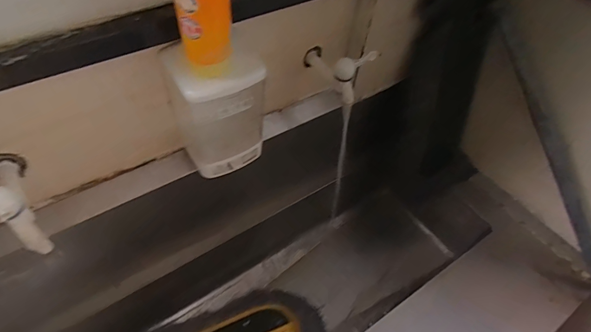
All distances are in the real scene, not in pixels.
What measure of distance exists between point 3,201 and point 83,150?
0.531ft

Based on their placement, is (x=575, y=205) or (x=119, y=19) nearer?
(x=119, y=19)

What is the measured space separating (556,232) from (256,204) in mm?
701

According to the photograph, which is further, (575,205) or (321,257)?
(321,257)

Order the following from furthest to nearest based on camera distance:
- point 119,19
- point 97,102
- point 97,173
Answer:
point 97,173
point 97,102
point 119,19

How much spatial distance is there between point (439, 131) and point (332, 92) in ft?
1.14

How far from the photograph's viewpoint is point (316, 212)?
93.5 cm

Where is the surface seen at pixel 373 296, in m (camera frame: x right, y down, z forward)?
(0.202, 0.343, 0.963)

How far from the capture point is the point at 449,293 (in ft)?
2.56

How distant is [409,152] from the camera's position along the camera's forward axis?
0.99m

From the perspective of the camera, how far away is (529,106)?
720 mm

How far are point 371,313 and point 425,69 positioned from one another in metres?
0.58

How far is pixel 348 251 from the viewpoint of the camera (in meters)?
1.01

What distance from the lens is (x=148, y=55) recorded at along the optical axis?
467 millimetres

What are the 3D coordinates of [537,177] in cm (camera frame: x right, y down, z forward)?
(54.5, 2.6, 83.6)

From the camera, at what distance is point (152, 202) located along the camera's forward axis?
930mm

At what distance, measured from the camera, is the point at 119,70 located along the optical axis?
18.64 inches

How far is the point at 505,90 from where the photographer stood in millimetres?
746

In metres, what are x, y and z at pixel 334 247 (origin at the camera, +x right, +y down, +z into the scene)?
(0.106, 0.226, 1.017)

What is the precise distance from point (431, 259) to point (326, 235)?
0.28 metres

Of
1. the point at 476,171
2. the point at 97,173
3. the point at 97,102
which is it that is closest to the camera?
the point at 97,102

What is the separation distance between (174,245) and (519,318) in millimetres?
813
